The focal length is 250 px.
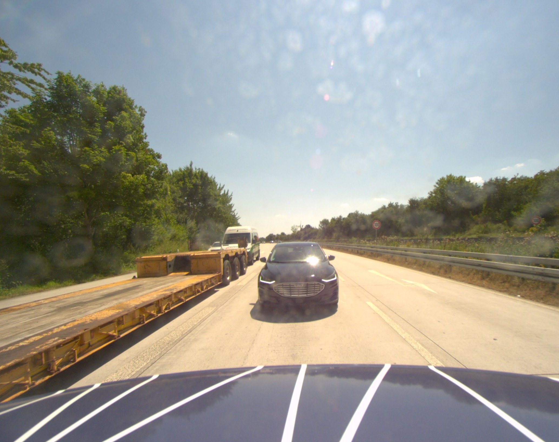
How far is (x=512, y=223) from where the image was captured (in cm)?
2370

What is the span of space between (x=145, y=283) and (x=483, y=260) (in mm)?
10719

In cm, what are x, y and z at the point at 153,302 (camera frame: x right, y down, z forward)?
(-244, 161, 501)

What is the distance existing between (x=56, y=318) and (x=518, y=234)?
1241 inches

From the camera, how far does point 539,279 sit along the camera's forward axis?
17.0 feet

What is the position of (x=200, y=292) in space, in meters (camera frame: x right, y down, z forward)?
(-1.97, 1.84, 6.43)

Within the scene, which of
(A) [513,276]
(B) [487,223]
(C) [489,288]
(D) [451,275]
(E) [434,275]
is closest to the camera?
(A) [513,276]

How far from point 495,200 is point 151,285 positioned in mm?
35528

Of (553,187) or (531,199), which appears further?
(531,199)

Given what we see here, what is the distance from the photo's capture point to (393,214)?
50850 mm

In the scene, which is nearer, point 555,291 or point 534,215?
point 555,291

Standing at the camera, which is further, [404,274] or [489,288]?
[404,274]

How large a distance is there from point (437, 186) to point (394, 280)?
3443 cm

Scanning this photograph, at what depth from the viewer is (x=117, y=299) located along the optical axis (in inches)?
221

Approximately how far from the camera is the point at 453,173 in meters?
35.8

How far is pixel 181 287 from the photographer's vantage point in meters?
6.64

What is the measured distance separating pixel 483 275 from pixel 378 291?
12.0ft

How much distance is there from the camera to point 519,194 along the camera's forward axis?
24796 mm

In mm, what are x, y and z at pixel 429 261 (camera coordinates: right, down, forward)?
(6630, 1784, 10106)

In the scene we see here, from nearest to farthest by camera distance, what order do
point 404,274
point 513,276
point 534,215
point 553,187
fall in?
point 513,276, point 404,274, point 553,187, point 534,215

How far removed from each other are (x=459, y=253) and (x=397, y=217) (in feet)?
147

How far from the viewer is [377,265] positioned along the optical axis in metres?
13.5

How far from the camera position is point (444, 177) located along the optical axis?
37.0 meters
